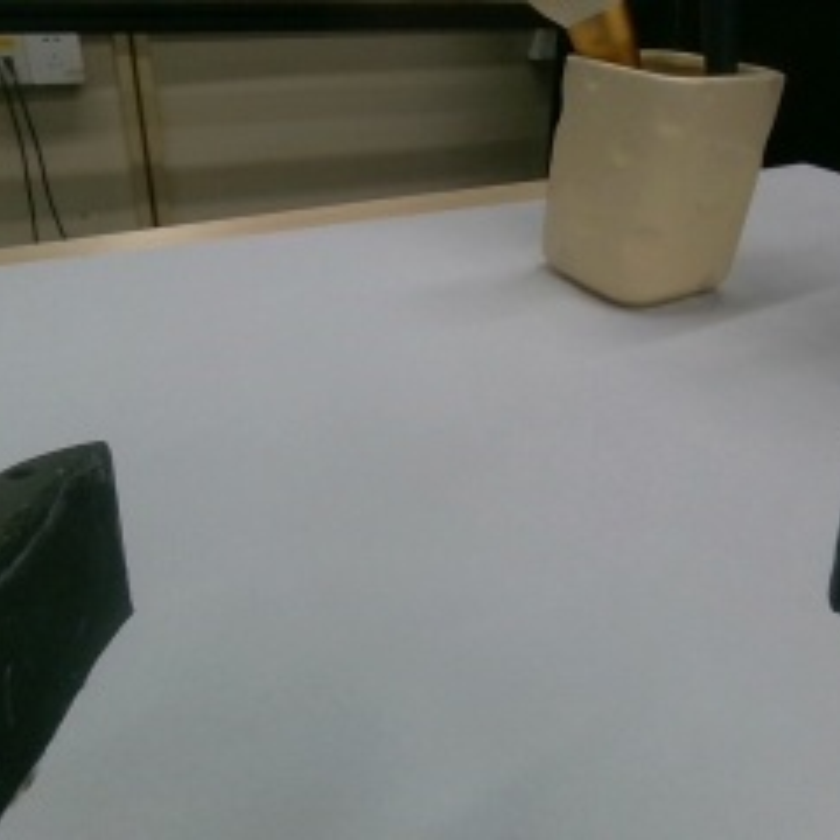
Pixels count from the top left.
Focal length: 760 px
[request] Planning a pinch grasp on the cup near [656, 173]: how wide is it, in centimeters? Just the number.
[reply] 9.6
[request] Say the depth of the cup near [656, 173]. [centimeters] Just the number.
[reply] 34.0
